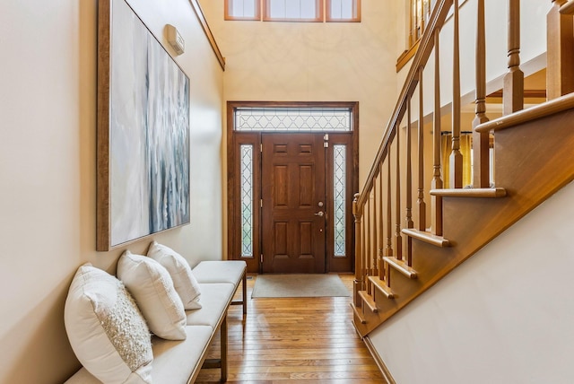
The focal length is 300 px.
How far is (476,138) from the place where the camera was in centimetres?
114

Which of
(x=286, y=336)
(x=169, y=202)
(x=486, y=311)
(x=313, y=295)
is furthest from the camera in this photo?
(x=313, y=295)

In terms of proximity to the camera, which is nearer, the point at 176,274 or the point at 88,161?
the point at 88,161

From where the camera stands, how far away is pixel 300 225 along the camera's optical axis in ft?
14.6

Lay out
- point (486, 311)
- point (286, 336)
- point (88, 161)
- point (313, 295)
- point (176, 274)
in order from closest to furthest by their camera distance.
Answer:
point (486, 311), point (88, 161), point (176, 274), point (286, 336), point (313, 295)

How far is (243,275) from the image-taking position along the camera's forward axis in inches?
117

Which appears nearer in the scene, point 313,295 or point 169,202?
point 169,202

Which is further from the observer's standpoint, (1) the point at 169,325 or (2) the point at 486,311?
(1) the point at 169,325

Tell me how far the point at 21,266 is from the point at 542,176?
1.64m

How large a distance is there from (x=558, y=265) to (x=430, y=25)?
1.21 meters

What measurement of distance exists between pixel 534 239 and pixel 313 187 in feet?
11.7

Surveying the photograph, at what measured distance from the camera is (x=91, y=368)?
108 centimetres

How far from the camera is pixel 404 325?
172cm

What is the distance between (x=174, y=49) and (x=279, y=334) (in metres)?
2.47

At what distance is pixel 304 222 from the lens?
175 inches

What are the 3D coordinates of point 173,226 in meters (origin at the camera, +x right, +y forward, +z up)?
(-0.85, 2.27, -0.26)

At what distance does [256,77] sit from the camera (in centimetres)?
441

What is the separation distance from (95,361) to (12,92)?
0.94 meters

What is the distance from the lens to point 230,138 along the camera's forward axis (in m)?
4.38

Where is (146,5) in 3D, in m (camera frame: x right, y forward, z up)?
(-0.89, 1.91, 1.18)

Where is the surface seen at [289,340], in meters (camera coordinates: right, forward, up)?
(0.02, 2.50, -1.23)

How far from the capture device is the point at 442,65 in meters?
3.27

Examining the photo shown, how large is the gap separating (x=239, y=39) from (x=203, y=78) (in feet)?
4.97
